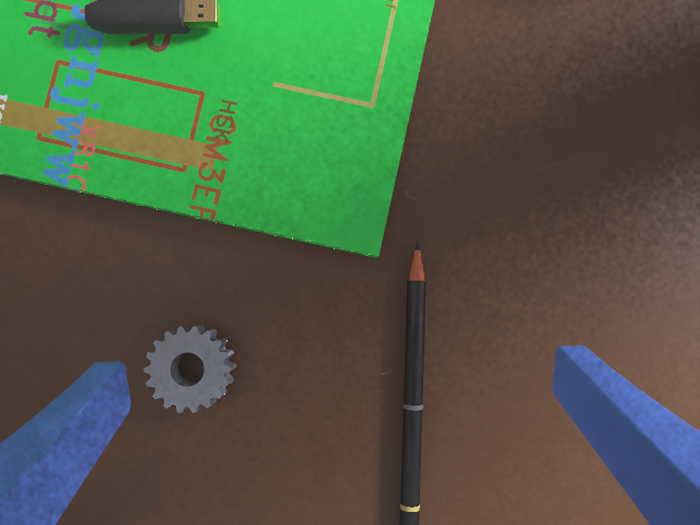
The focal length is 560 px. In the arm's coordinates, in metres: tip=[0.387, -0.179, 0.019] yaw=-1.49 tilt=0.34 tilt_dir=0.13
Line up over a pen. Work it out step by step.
Pen: pixel (412, 393)
Spot straight below the gripper: (345, 347)
Offset right in the image ≈ 0.025 m
Offset up in the image ≈ -0.016 m
Image right, in the arm's axes = (cos(yaw), sin(yaw)) = (cos(-1.49), sin(-1.49)) = (0.081, -0.997)
Image up, in the arm's axes = (-sin(yaw), cos(yaw)) = (0.997, 0.081)
Move = offset right * image right + offset up * image up = 0.025 * (0.081, -0.997) + (-0.016) * (0.997, 0.081) = (-0.014, -0.026) m
Target = tip + move = (0.387, -0.179) + (-0.014, -0.026) = (0.373, -0.205) m
Length of the move = sqrt((-0.014)^2 + (-0.026)^2) = 0.030 m
Lined up to begin with (within 0.02 m)? 0.030 >= 0.02, so no
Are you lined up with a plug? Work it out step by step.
Plug: pixel (152, 15)
Spot straight below the gripper: (345, 347)
Offset right in the image ≈ -0.065 m
Offset up in the image ≈ 0.123 m
Image right, in the arm's axes = (cos(yaw), sin(yaw)) = (cos(-1.49), sin(-1.49)) = (0.081, -0.997)
Image up, in the arm's axes = (-sin(yaw), cos(yaw)) = (0.997, 0.081)
Move = offset right * image right + offset up * image up = -0.065 * (0.081, -0.997) + 0.123 * (0.997, 0.081) = (0.117, 0.075) m
Target = tip + move = (0.387, -0.179) + (0.117, 0.075) = (0.504, -0.104) m
Length of the move = sqrt(0.117^2 + 0.075^2) = 0.139 m
Lined up (within 0.02 m)? 0.139 >= 0.02, so no
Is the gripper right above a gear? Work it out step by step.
Gear: pixel (171, 374)
Spot straight below the gripper: (345, 347)
Offset right in the image ≈ -0.065 m
Offset up in the image ≈ -0.007 m
Image right, in the arm's axes = (cos(yaw), sin(yaw)) = (cos(-1.49), sin(-1.49)) = (0.081, -0.997)
Image up, in the arm's axes = (-sin(yaw), cos(yaw)) = (0.997, 0.081)
Move = offset right * image right + offset up * image up = -0.065 * (0.081, -0.997) + (-0.007) * (0.997, 0.081) = (-0.012, 0.064) m
Target = tip + move = (0.387, -0.179) + (-0.012, 0.064) = (0.375, -0.115) m
Length of the move = sqrt((-0.012)^2 + 0.064^2) = 0.065 m
Lined up (within 0.02 m)? 0.065 >= 0.02, so no
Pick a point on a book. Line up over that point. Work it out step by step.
Book: pixel (220, 112)
Spot straight below the gripper: (345, 347)
Offset right in the image ≈ -0.045 m
Offset up in the image ≈ 0.091 m
Image right, in the arm's axes = (cos(yaw), sin(yaw)) = (cos(-1.49), sin(-1.49)) = (0.081, -0.997)
Image up, in the arm's axes = (-sin(yaw), cos(yaw)) = (0.997, 0.081)
Move = offset right * image right + offset up * image up = -0.045 * (0.081, -0.997) + 0.091 * (0.997, 0.081) = (0.087, 0.052) m
Target = tip + move = (0.387, -0.179) + (0.087, 0.052) = (0.474, -0.127) m
Length of the move = sqrt(0.087^2 + 0.052^2) = 0.101 m
Lined up to begin with (within 0.02 m)? 0.101 >= 0.02, so no
